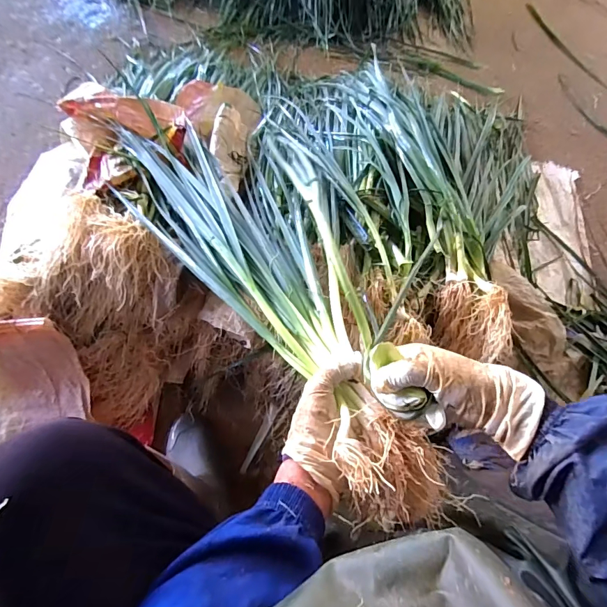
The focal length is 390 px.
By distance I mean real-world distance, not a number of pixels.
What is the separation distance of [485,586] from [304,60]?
4.573 ft

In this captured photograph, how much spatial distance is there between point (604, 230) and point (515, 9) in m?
1.08

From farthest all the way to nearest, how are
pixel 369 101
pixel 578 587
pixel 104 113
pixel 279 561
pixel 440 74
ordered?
1. pixel 440 74
2. pixel 369 101
3. pixel 104 113
4. pixel 578 587
5. pixel 279 561

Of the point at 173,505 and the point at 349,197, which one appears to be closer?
the point at 173,505

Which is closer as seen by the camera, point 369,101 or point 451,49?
point 369,101

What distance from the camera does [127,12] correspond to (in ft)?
4.41

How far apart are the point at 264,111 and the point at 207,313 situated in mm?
620

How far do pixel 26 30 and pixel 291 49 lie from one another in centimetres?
85.4

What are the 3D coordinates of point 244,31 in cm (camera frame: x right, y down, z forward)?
(-19.5, -89.9, 131.3)

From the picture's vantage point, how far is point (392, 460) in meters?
0.37

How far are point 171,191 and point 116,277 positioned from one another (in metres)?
0.17

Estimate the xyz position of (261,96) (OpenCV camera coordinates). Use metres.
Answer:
(-0.110, -0.548, 1.048)

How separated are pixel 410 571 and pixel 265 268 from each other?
382mm

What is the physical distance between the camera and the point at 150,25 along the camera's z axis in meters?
1.32

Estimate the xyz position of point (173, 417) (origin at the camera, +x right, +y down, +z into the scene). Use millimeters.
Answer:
(-238, 208, 721)

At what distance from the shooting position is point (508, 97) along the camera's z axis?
47.03 inches

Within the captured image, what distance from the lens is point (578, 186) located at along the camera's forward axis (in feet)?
3.43

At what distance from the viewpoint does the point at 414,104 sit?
31.53 inches

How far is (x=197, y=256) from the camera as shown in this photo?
0.60 meters

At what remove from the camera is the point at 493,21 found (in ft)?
4.71

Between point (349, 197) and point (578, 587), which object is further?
point (349, 197)

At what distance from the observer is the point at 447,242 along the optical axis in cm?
63.6

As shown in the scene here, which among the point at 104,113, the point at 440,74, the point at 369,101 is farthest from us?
the point at 440,74
